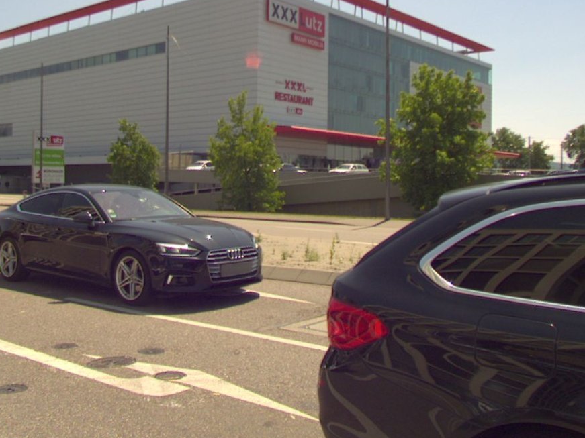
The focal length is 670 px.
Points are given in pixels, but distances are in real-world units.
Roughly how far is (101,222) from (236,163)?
33737 millimetres

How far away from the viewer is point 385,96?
30.8 metres

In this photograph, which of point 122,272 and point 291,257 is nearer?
point 122,272

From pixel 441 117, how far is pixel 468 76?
2.36 meters

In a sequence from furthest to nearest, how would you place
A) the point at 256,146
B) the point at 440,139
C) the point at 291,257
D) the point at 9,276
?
the point at 256,146 → the point at 440,139 → the point at 291,257 → the point at 9,276

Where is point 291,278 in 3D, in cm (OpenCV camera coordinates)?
(-3, 82, 964)

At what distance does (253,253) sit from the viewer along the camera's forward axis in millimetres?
8103

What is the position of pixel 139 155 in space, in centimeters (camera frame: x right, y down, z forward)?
(-1150, -457, 4918)

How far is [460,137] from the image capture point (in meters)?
33.6

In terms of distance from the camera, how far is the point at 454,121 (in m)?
34.4

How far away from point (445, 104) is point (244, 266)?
29.0 metres

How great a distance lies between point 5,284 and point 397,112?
28439 mm

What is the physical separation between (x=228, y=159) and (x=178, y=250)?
36541mm

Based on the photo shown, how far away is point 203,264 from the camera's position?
24.9 ft

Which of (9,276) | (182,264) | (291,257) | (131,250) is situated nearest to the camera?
(182,264)

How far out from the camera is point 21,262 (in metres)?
9.23

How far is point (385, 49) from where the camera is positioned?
1211 inches

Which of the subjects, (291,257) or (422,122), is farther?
(422,122)

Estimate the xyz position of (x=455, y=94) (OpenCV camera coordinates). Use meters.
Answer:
(8.16, -6.16, 34.72)

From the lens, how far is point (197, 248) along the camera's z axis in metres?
7.40

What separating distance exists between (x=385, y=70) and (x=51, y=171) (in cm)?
3416

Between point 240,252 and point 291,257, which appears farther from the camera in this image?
point 291,257

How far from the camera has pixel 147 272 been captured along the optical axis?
7.49m
